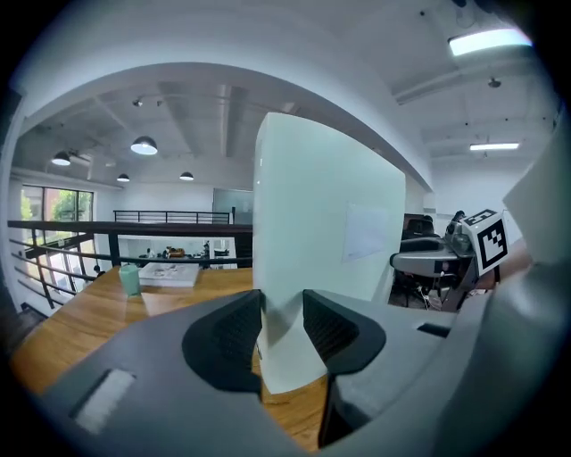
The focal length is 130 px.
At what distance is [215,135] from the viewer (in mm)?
3827

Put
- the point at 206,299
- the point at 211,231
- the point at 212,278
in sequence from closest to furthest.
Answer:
the point at 206,299 → the point at 212,278 → the point at 211,231

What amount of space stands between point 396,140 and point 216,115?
166.91 inches

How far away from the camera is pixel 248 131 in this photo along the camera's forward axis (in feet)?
12.45

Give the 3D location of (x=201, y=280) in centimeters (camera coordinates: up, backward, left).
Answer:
(-25.8, -54.2, 37.9)

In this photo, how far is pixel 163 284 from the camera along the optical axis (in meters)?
0.43

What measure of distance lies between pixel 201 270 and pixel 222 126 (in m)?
4.52

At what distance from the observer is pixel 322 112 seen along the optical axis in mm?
1127

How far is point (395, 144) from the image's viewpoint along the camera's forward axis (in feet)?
4.91

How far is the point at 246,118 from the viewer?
3129mm

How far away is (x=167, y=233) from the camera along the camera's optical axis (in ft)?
2.17

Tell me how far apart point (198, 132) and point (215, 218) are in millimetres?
4292

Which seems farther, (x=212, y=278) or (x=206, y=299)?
(x=212, y=278)

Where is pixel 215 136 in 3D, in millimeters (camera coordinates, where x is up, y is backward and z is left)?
(3101, -3870, 2337)

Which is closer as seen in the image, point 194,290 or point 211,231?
point 194,290

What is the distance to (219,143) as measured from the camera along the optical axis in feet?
14.30

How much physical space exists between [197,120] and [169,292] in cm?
467.4

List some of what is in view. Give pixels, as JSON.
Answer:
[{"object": "box", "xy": [330, 233]}]
